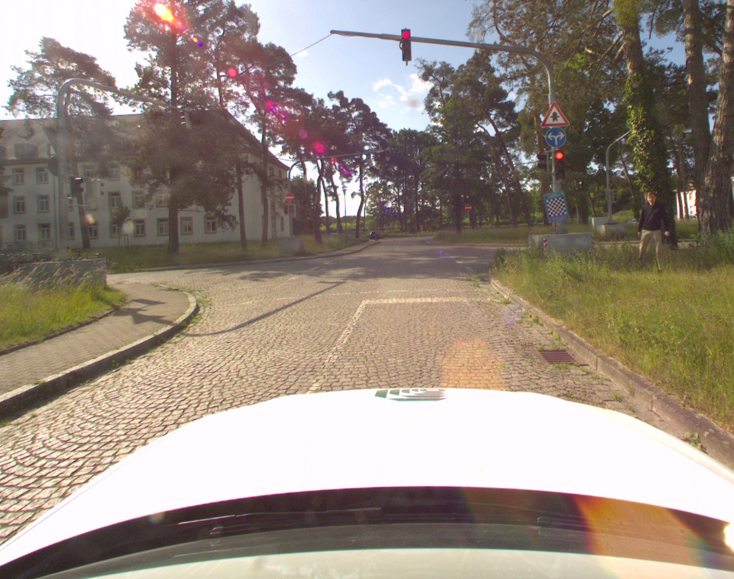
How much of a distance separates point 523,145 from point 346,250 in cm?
1646

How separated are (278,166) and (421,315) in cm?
6088

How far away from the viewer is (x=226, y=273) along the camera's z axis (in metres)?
18.9

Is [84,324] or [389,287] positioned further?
[389,287]

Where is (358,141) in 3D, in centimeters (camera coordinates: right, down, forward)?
(-66, -1126, 3228)

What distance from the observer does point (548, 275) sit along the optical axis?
8.43 m

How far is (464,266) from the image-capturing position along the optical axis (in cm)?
1620

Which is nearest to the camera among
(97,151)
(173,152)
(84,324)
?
(84,324)

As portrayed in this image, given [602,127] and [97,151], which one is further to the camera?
[97,151]

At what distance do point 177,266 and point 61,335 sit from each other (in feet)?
60.4

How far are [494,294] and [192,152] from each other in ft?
78.6

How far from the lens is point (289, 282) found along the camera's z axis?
46.5 ft

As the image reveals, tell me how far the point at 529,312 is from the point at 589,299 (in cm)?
103

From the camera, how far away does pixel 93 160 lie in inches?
1769

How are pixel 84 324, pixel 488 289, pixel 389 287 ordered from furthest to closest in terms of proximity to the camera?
pixel 389 287 → pixel 488 289 → pixel 84 324

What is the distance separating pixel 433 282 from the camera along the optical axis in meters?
11.8

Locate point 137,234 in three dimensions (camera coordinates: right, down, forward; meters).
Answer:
(-27.98, -6.87, 55.48)

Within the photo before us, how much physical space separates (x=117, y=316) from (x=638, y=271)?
10.4m

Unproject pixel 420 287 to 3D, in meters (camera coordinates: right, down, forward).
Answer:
(1.40, -0.08, 11.06)

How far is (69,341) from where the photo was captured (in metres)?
7.17

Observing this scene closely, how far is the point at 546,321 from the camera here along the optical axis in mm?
6539

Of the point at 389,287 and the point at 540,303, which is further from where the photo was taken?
the point at 389,287

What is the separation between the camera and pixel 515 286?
929 centimetres
